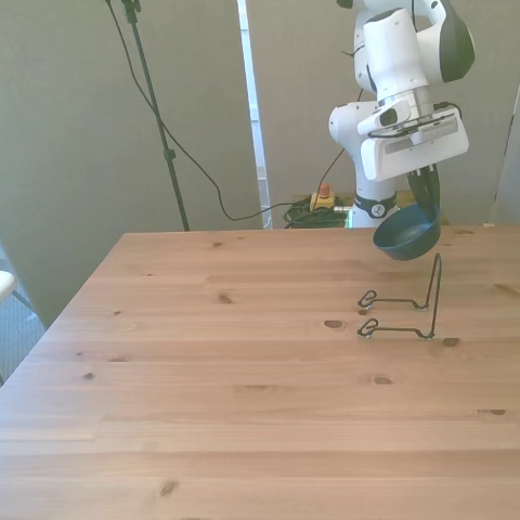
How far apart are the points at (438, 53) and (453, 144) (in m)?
0.152
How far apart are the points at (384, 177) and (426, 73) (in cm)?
20.6
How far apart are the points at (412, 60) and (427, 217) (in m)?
0.258
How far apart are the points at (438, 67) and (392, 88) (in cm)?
11.5
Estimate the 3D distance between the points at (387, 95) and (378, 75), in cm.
3.5
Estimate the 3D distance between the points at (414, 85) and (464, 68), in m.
0.126
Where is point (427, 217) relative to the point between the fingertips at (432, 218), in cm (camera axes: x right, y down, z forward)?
-1.0, -0.2, -0.2
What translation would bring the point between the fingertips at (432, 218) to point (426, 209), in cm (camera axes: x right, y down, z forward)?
-1.5, -1.4, -1.2
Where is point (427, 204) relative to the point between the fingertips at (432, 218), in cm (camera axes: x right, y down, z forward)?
-1.5, -2.3, -2.0
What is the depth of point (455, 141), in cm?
73.9
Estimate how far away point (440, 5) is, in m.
0.761
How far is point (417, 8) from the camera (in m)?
0.824
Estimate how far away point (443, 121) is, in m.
0.726
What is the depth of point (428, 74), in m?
0.738
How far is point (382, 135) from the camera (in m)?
0.682
